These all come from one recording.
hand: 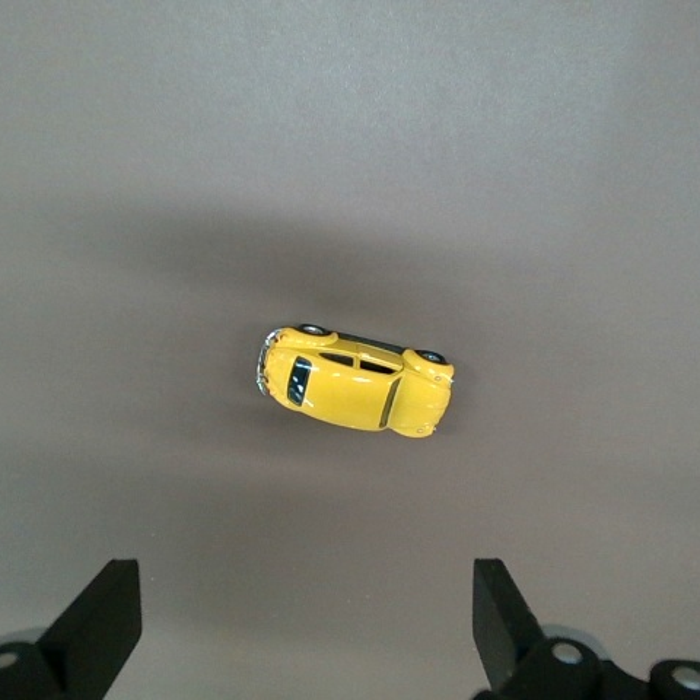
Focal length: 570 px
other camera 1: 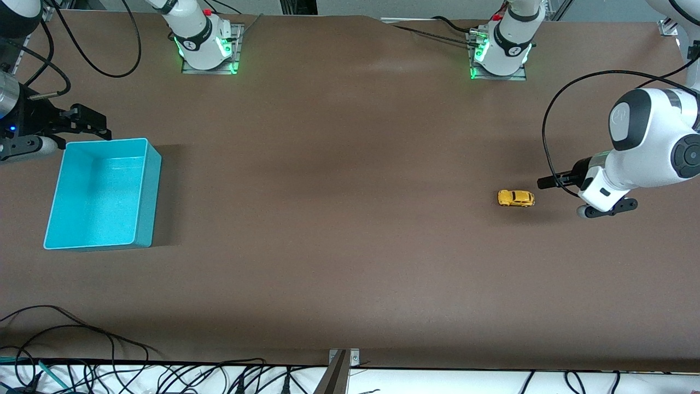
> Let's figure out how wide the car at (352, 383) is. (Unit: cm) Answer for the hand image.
~5 centimeters
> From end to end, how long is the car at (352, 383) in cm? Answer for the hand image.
~10 centimeters
